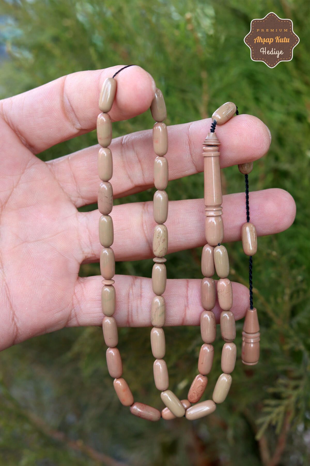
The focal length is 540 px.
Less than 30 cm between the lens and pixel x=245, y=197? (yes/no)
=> yes
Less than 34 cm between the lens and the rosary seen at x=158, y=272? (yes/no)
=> yes
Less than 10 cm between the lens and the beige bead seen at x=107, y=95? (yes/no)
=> no
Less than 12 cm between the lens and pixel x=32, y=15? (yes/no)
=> no
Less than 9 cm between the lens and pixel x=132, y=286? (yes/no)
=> no
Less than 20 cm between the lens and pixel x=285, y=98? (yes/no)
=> no
